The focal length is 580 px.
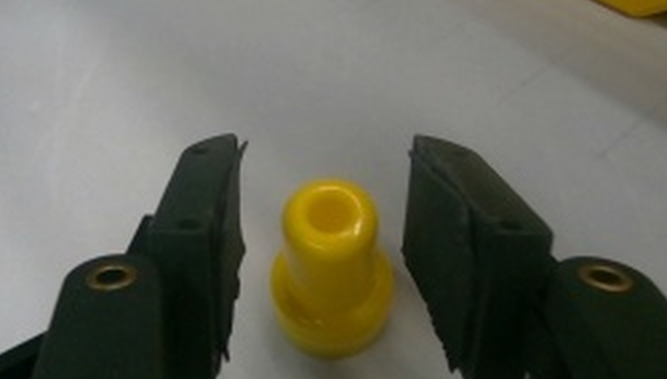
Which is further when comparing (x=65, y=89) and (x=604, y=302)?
(x=65, y=89)

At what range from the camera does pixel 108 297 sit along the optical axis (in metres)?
0.07

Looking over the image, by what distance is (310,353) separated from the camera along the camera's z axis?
0.411ft

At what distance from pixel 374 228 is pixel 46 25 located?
0.518ft

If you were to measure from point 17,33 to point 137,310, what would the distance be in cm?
17.3

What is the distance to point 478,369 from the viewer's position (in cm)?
8.0

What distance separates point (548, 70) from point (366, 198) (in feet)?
0.33

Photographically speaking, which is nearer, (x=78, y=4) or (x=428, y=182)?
(x=428, y=182)

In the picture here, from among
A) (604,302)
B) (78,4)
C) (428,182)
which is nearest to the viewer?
(604,302)

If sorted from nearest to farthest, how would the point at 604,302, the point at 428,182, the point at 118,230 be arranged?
the point at 604,302 < the point at 428,182 < the point at 118,230

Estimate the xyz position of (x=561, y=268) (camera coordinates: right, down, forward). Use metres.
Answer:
(0.028, 0.010, 0.074)

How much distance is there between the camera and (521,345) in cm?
7.8

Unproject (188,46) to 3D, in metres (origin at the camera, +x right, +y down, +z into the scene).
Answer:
(-0.049, -0.048, 0.188)

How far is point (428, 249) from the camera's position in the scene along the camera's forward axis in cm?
9.4

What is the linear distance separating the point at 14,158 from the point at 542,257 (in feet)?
0.48

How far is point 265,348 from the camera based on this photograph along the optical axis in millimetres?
129

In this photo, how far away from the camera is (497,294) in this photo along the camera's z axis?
0.08 m

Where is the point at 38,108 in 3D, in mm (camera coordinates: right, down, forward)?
(-92, -25, 173)

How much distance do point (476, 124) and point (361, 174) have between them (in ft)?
0.12

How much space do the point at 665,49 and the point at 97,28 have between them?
184mm

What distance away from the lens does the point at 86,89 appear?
17.7cm

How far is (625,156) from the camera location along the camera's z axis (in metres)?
0.16

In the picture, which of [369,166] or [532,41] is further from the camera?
[532,41]
